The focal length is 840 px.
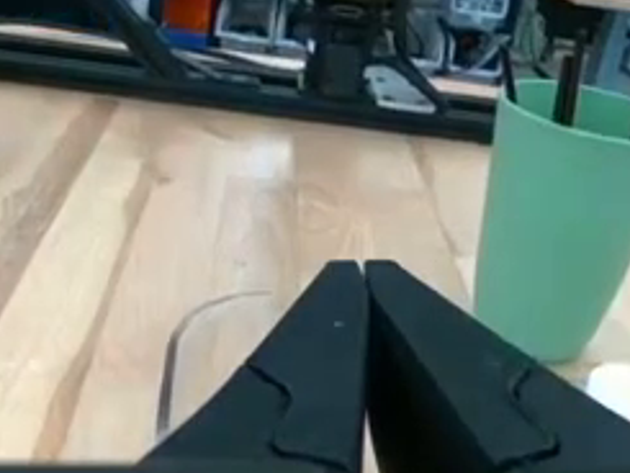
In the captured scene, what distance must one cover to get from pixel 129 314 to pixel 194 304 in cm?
3.4

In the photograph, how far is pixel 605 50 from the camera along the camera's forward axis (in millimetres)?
2466

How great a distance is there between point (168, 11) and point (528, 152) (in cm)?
233.5

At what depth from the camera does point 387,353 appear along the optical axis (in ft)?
0.29

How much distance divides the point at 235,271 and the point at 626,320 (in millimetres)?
214

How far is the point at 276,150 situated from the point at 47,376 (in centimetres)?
29.7

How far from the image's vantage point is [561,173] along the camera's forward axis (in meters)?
0.36

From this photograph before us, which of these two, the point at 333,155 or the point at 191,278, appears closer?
the point at 191,278

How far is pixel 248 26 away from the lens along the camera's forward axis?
2.29 metres

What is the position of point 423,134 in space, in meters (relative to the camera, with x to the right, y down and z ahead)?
(0.087, -0.084, 0.684)

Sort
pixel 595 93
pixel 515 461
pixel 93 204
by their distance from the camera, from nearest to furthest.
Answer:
pixel 515 461, pixel 595 93, pixel 93 204

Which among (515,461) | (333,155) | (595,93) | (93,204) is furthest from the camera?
(333,155)

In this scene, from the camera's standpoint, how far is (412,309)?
0.293 ft

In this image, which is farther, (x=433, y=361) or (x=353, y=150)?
(x=353, y=150)

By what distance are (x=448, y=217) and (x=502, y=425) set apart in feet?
1.62

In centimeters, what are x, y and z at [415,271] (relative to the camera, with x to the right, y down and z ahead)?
(5.6, 1.9, 48.1)

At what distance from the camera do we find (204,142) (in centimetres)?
60.1

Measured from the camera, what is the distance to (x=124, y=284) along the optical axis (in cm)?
42.2

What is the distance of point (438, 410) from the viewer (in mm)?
73

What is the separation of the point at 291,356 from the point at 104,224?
1.347 ft

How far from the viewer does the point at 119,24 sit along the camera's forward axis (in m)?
0.64

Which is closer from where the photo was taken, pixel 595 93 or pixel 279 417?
pixel 279 417

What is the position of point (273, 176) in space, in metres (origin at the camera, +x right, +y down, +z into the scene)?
(-0.029, -0.042, 0.569)
